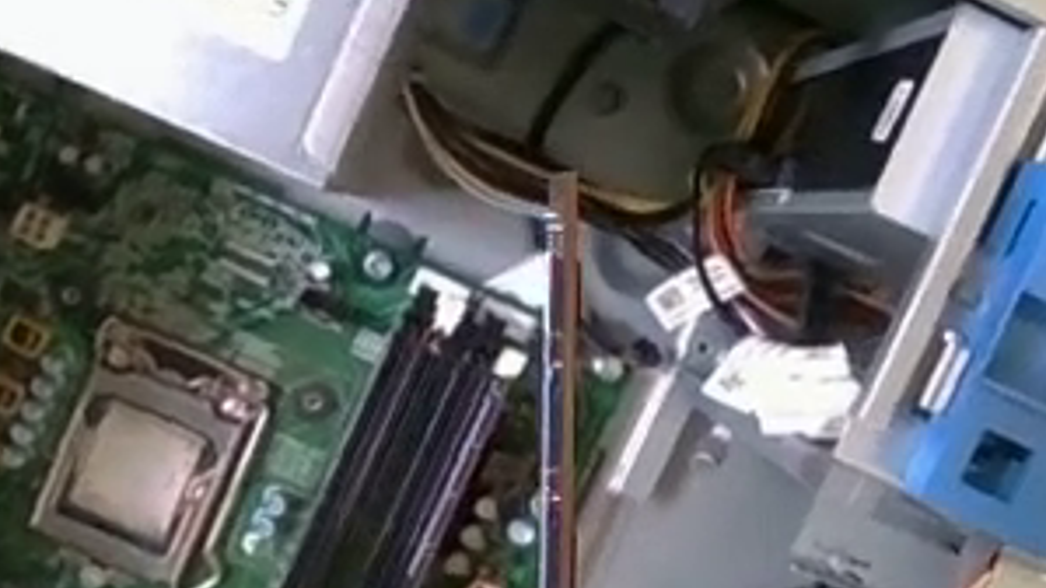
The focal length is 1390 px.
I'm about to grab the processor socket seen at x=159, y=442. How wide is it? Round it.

approx. 2 in

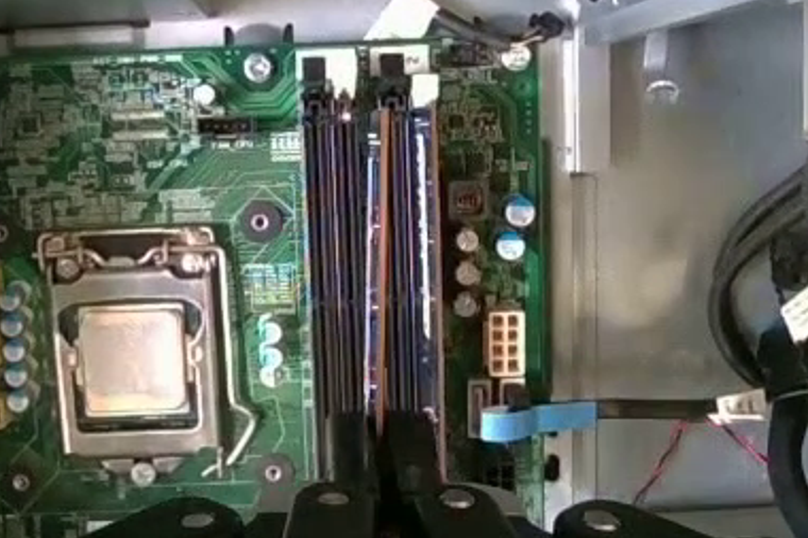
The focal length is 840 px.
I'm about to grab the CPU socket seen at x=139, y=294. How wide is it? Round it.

approx. 2 in

